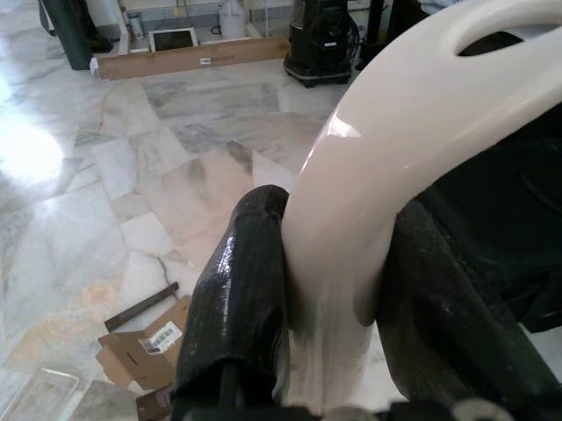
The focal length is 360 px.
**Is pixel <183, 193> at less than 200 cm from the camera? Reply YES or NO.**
YES

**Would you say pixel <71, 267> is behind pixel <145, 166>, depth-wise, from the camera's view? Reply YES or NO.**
NO

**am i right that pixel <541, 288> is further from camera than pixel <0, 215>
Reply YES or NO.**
NO

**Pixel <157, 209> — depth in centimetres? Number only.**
112.2

